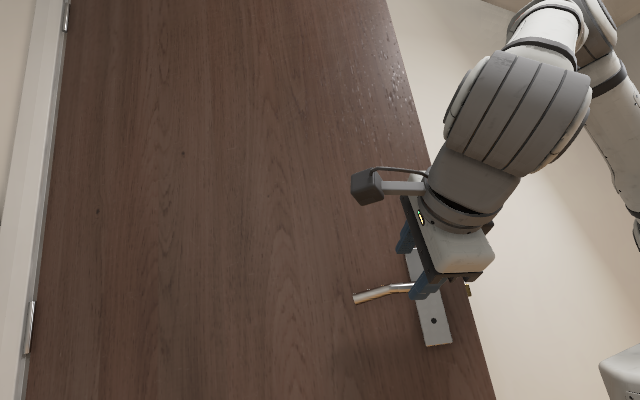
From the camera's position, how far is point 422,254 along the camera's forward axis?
0.291 metres

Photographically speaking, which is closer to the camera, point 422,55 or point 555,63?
point 555,63

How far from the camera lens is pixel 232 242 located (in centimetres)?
53.7

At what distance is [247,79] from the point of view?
2.057 ft

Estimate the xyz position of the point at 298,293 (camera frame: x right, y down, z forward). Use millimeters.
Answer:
(-37, 160, 498)

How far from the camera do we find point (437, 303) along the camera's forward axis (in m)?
0.461

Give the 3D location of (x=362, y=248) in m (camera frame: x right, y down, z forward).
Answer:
(0.073, 0.084, 0.503)

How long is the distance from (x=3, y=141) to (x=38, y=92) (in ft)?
0.429

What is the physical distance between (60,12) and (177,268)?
745mm

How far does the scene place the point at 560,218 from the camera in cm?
129.2

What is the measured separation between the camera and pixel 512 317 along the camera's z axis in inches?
39.49

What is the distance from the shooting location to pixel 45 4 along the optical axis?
726mm

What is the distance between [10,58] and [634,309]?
233.5cm

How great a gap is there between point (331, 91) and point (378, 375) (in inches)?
20.30

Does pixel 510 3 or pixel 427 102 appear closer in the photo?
pixel 427 102

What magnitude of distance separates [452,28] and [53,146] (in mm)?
1659

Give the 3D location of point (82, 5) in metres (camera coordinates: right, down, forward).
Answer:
(-0.616, -0.504, 0.756)

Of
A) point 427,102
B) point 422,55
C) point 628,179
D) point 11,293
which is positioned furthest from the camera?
point 422,55

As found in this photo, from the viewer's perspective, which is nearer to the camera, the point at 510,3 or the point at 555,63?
the point at 555,63

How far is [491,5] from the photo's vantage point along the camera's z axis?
1.695m

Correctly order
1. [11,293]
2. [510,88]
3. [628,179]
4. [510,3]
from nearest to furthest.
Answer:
1. [510,88]
2. [628,179]
3. [11,293]
4. [510,3]

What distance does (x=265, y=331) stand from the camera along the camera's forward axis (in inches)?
19.26

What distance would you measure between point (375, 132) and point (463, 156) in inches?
13.52
